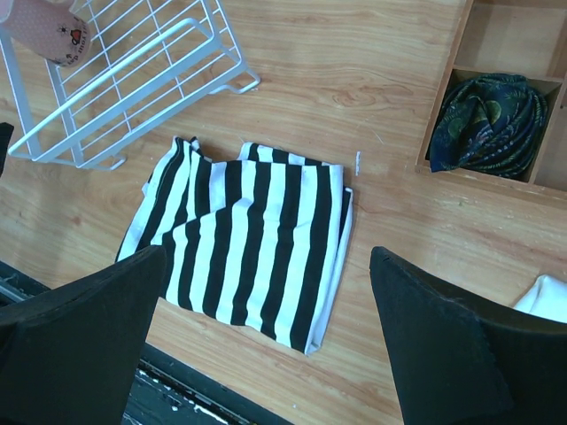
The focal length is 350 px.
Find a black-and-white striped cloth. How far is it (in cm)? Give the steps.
Location: (252, 229)
Endpoints: (212, 317), (275, 149)
Span in pixels = √((275 - 212)² + (317 - 149)²) = 179 px
True span ≈ 20.8 cm
Distance from the camera = focal length × true span / span in pixels = 350 × 20.8 / 179 = 40.7 cm
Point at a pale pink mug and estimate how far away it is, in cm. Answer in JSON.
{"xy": [44, 26], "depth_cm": 41.0}
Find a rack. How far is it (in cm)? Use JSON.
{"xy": [160, 55], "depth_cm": 47.0}
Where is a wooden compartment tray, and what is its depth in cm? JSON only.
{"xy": [505, 35], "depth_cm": 31.9}
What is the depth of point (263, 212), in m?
0.39
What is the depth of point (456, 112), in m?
0.27
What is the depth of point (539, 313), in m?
0.29
